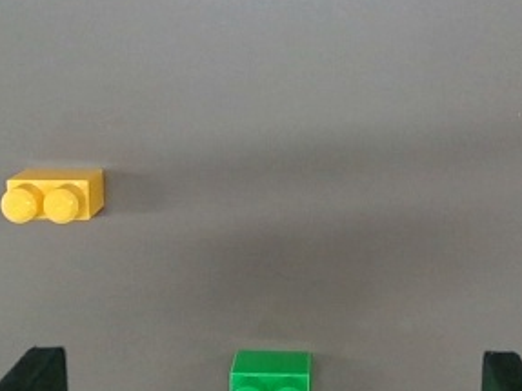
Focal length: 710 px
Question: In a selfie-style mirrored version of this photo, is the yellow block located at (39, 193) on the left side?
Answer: No.

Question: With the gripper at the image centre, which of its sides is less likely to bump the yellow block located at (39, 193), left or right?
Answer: Right.

